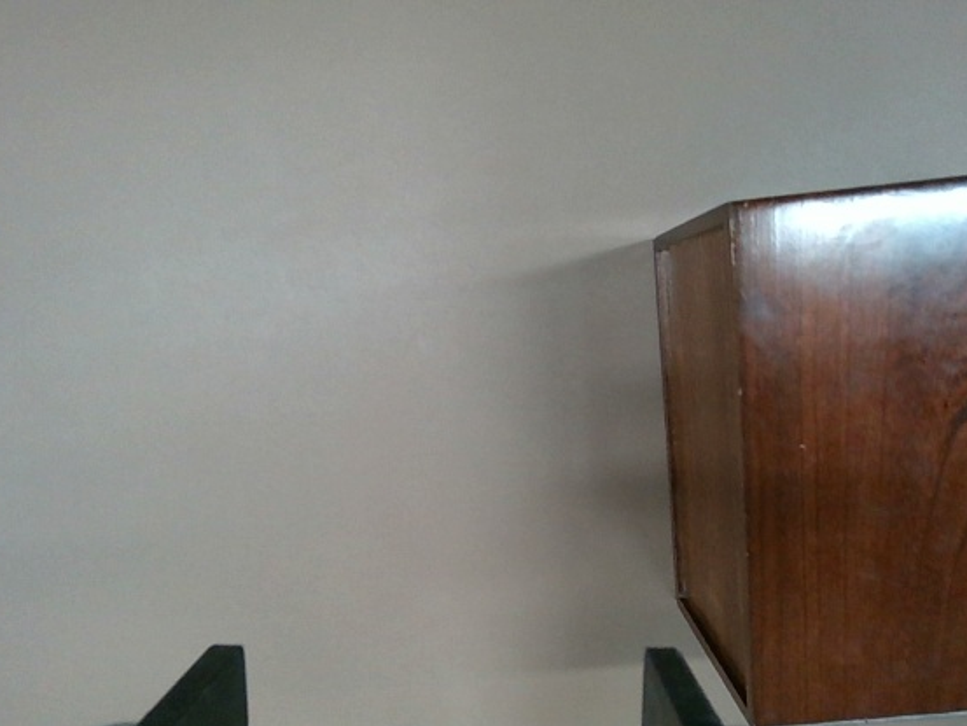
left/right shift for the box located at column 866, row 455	Right 246 millimeters
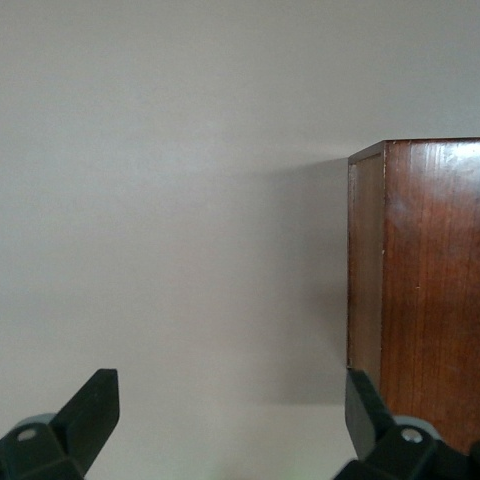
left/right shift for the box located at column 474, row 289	Right 237 millimeters
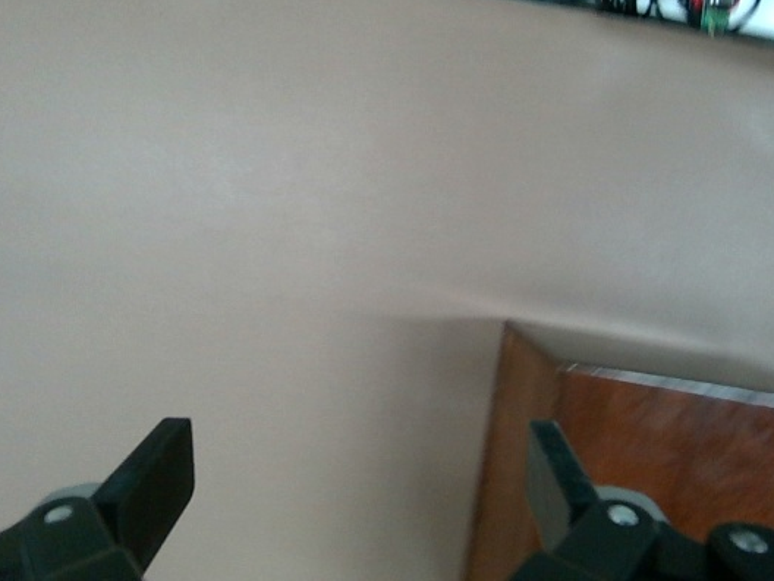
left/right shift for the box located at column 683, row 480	Right 226 millimeters
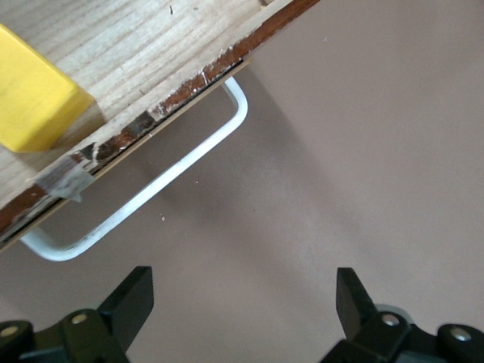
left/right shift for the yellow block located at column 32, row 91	Left 109 millimeters
